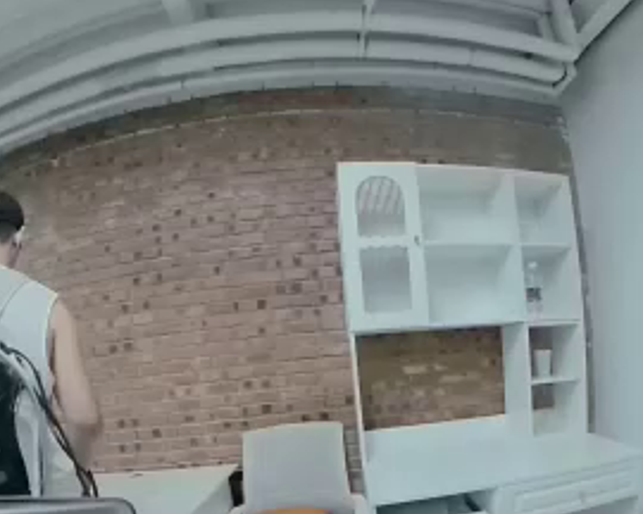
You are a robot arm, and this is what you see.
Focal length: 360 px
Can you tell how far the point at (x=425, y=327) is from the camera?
That's 1.27 metres.
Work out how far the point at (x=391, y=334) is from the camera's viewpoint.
Somewhere near 1.56 metres.
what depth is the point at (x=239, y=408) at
I'd estimate 1.50 metres.
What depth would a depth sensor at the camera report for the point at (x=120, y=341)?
Approximately 1.61 metres.
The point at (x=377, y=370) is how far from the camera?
About 1.53 metres from the camera.
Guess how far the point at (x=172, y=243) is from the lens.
Around 1.71 metres.
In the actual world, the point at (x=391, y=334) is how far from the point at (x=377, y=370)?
It comes to 0.17 metres.
